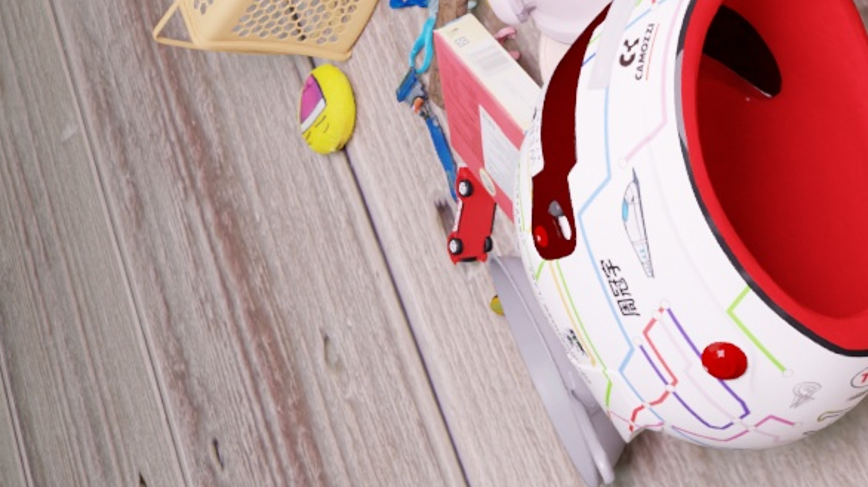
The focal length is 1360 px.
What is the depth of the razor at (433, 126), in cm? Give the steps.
Opposite edges: (404, 76), (455, 196)
Physical span across the line of sight ≈ 12.2 cm
Span in pixels = √((455 − 404)² + (196 − 76)²) = 130 px
Depth = focal length × physical span / span in pixels = 1360 × 12.2 / 130 = 127.6 cm
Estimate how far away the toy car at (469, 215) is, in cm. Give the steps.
Opposite edges: (469, 168), (459, 263)
Physical span across the line of sight ≈ 8.5 cm
Span in pixels = √((469 − 459)² + (263 − 168)²) = 96 px
Depth = focal length × physical span / span in pixels = 1360 × 8.5 / 96 = 120.4 cm
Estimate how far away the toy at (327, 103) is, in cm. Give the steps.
Opposite edges: (327, 63), (327, 154)
Physical span across the line of sight ≈ 9.4 cm
Span in pixels = 154 − 63 = 91 px
Depth = focal length × physical span / span in pixels = 1360 × 9.4 / 91 = 140.5 cm
